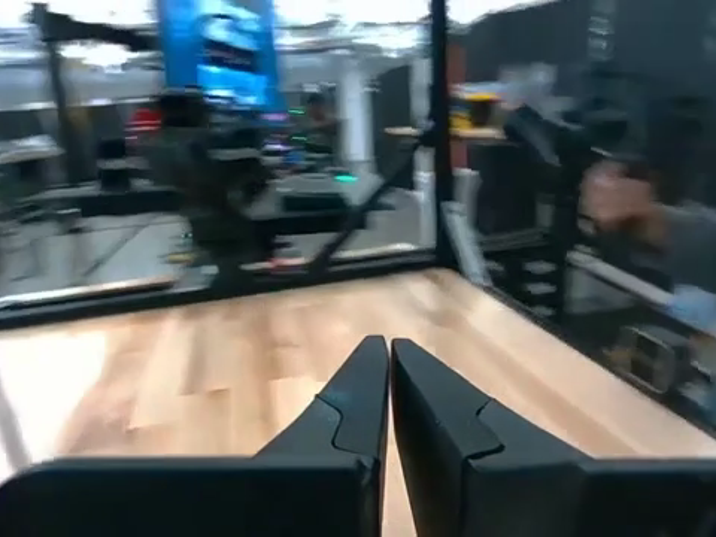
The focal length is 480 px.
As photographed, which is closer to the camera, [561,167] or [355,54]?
[561,167]

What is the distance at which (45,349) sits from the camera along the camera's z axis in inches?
23.21

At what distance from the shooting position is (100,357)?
1.844 ft

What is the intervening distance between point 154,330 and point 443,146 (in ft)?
1.693

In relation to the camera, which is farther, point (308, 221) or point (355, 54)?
point (355, 54)

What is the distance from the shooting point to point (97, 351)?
0.576 m

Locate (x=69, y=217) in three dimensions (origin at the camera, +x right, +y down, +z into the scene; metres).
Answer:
(-0.683, -0.122, 1.116)

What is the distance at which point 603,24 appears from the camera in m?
2.659

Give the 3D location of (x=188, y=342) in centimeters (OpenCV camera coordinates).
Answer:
(-20.8, 9.0, 58.4)

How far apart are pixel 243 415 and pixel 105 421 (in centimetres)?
13.0

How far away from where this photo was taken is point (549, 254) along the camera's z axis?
886mm

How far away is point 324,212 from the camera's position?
1.157 meters

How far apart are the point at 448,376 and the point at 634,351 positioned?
0.433 m

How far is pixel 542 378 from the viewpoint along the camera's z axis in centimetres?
46.0

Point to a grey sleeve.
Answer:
(698,237)

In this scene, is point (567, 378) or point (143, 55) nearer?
point (567, 378)

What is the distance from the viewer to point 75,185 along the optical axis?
1.105m

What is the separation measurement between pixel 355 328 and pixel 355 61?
12.718 feet
